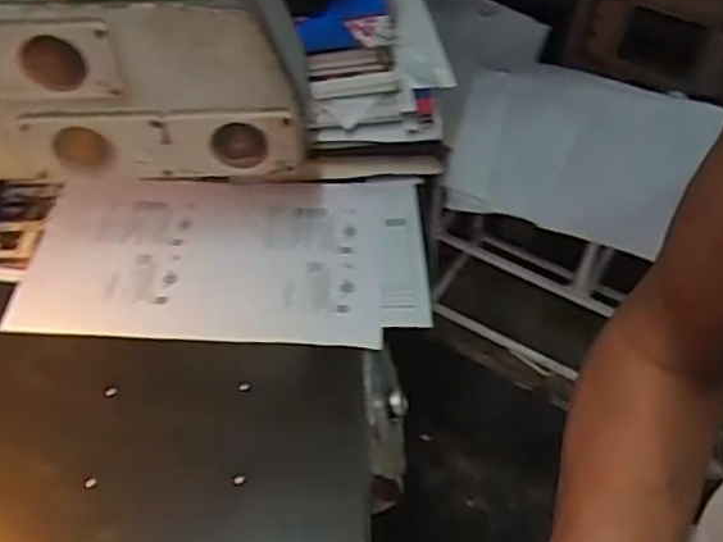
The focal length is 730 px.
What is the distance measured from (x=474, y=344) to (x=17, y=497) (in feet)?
4.327

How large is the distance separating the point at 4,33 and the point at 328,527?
0.451m

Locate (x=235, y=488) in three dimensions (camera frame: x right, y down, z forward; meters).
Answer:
(-0.100, 0.172, 0.577)

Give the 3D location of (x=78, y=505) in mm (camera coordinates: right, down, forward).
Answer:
(-221, 183, 567)

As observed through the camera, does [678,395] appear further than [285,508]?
No

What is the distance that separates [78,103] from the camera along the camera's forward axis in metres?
0.593

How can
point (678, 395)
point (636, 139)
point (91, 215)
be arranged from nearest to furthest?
point (678, 395) → point (91, 215) → point (636, 139)

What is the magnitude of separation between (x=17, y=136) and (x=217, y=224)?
0.225 m

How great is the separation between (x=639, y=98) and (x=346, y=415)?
3.852 ft

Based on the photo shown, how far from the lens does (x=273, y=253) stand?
2.446 feet

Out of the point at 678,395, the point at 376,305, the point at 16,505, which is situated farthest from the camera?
the point at 376,305

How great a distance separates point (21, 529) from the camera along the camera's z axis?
0.551 meters

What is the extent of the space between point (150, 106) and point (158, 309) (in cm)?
19.6

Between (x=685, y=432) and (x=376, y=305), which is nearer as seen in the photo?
(x=685, y=432)

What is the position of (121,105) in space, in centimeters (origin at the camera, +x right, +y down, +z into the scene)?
(-20.0, -13.8, 59.8)

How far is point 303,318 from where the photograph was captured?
68.4 centimetres

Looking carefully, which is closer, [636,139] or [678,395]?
[678,395]

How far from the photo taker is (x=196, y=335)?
2.206ft

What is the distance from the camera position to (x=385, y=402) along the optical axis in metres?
0.692

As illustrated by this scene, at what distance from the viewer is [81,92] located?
0.587 meters

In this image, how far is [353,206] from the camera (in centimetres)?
79.0

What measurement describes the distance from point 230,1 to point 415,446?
124.8 centimetres

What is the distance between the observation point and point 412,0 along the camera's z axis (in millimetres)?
893
